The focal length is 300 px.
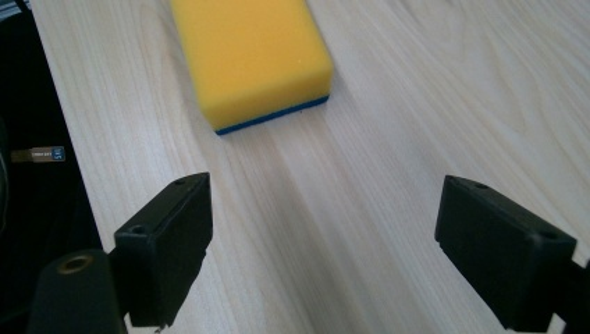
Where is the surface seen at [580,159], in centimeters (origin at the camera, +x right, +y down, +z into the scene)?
(16.1, -0.4, 16.8)

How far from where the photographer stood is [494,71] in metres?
0.18

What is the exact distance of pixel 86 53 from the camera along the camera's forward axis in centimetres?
19.2

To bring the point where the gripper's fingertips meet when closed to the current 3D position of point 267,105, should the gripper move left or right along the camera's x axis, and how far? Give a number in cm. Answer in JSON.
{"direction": "left", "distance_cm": 2.3}

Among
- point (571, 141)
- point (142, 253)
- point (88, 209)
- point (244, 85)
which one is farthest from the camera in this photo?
point (88, 209)

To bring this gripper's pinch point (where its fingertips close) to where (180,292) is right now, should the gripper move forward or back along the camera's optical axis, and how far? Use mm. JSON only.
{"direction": "back", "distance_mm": 39}

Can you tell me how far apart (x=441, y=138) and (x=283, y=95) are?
95 millimetres

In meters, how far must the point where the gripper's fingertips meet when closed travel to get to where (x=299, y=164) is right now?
0.06

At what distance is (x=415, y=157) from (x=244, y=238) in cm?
10.5

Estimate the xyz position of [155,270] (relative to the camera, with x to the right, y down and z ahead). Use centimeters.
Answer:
(-3.0, 2.2, 6.4)

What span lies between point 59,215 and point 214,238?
189 mm

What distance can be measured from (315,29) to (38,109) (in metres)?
0.28

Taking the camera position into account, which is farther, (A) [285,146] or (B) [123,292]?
(A) [285,146]

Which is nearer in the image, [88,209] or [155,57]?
[155,57]

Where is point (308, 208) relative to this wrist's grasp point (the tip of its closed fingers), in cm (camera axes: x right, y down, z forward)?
(-0.1, 1.6, 5.3)

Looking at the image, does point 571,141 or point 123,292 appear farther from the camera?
point 571,141

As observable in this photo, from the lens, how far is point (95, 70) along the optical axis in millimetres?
189

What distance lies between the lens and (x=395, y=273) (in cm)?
15.6

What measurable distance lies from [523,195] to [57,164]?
1.186 feet

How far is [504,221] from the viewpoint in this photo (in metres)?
0.07

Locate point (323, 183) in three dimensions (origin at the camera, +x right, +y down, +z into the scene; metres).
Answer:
(0.016, 0.009, 0.169)

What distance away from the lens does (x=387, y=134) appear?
17.6 centimetres

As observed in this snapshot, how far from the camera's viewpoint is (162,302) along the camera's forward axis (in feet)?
0.22

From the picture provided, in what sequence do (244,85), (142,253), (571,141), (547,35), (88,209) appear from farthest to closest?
(88,209)
(547,35)
(571,141)
(244,85)
(142,253)

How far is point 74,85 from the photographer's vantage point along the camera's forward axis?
18.6cm

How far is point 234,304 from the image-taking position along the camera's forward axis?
0.15 meters
